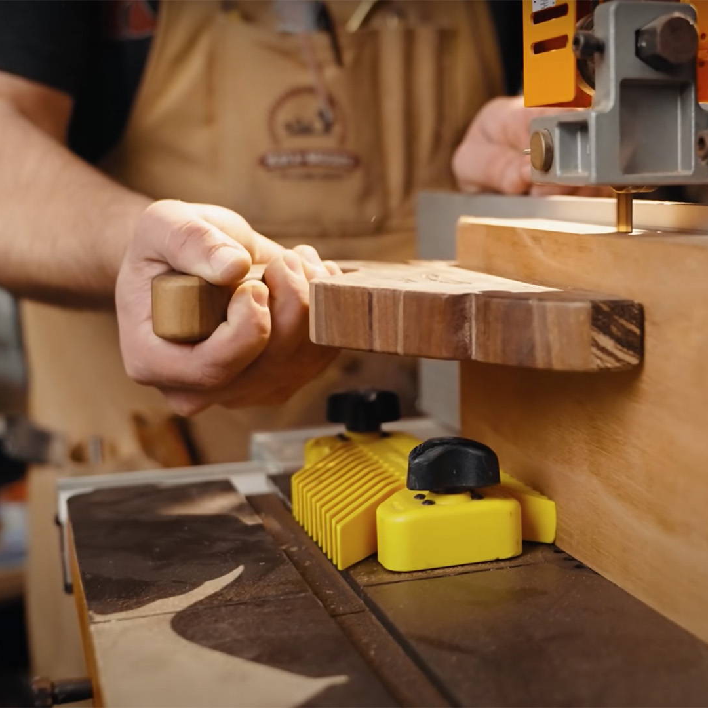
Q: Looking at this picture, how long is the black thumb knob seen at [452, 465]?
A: Along its longest axis, the black thumb knob seen at [452, 465] measures 0.044 m.
